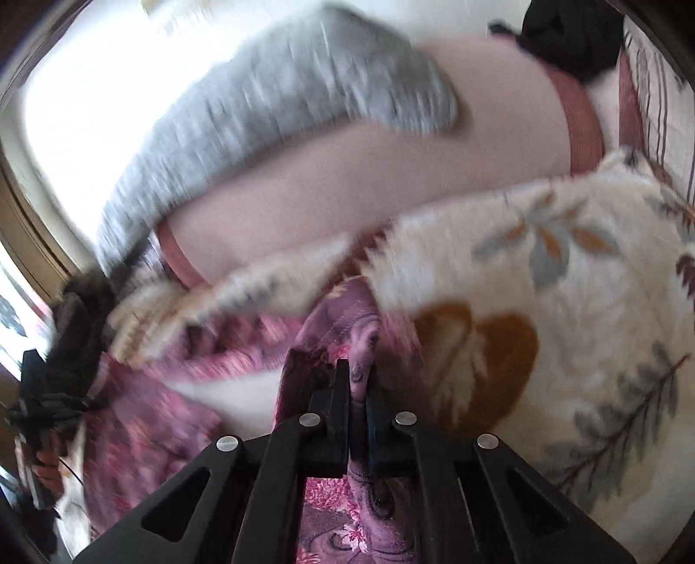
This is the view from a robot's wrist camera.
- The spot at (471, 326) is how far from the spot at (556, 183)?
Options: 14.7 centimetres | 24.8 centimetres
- 24.8 centimetres
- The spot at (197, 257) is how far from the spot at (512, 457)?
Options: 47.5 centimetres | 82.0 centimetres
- 47.5 centimetres
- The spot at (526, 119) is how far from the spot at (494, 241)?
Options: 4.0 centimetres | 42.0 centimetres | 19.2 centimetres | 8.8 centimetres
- 19.2 centimetres
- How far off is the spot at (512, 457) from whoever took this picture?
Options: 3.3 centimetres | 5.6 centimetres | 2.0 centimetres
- 5.6 centimetres
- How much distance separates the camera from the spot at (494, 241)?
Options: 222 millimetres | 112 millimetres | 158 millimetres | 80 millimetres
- 222 millimetres
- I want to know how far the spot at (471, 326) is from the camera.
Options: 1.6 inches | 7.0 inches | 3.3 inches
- 7.0 inches
